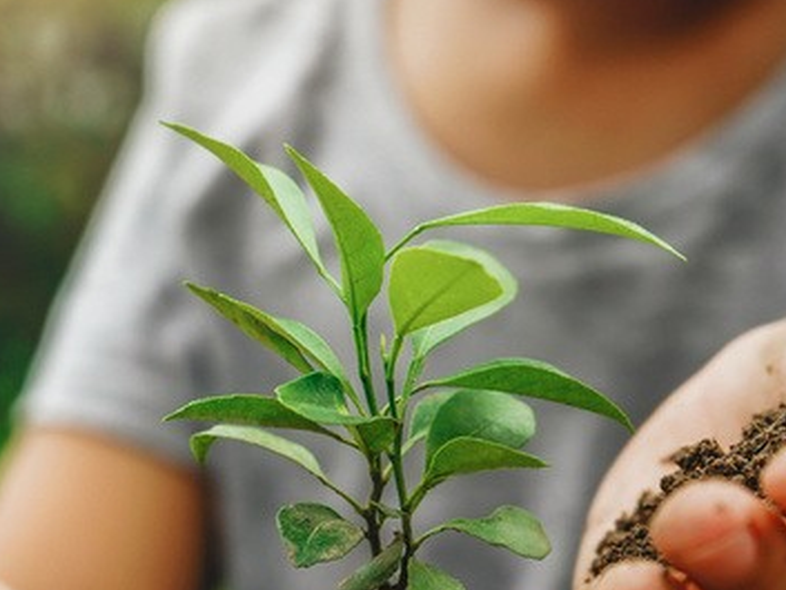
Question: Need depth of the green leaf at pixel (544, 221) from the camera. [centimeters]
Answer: It's about 27.0cm away.

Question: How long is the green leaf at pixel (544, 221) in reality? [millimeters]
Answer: Maybe 46mm.

